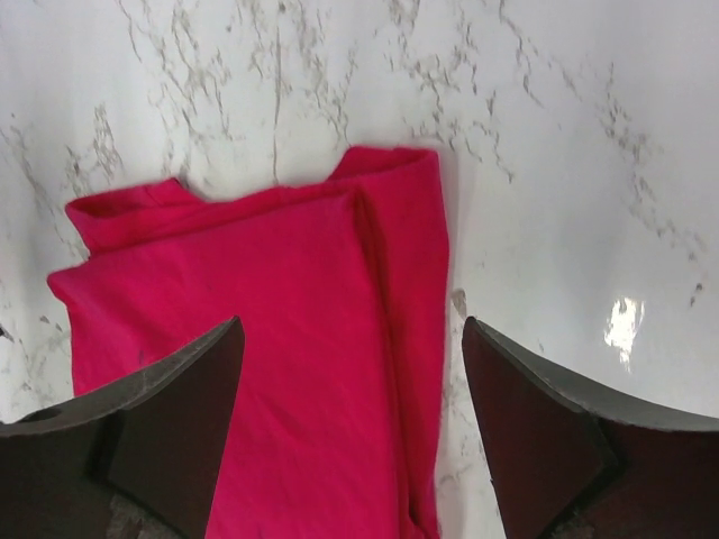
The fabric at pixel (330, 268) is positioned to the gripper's left.
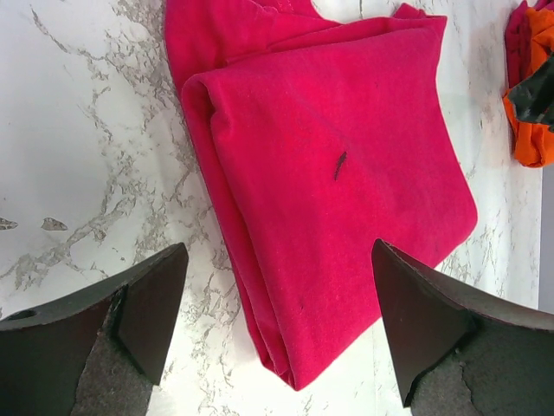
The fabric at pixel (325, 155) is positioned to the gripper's right.
